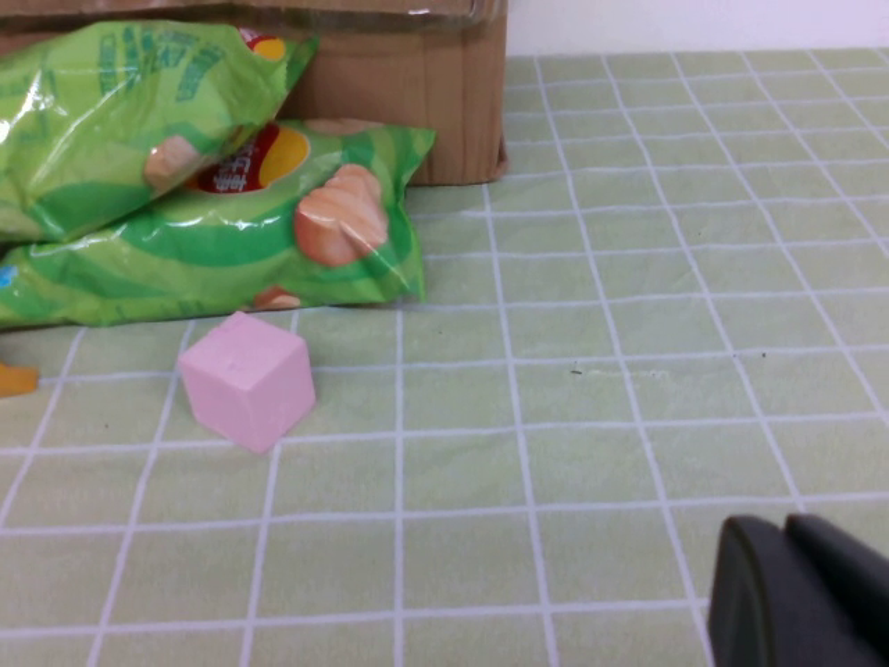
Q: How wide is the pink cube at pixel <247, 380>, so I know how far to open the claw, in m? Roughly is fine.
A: Just about 0.05 meters.
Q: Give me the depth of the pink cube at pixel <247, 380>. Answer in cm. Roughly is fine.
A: It's about 31 centimeters away.
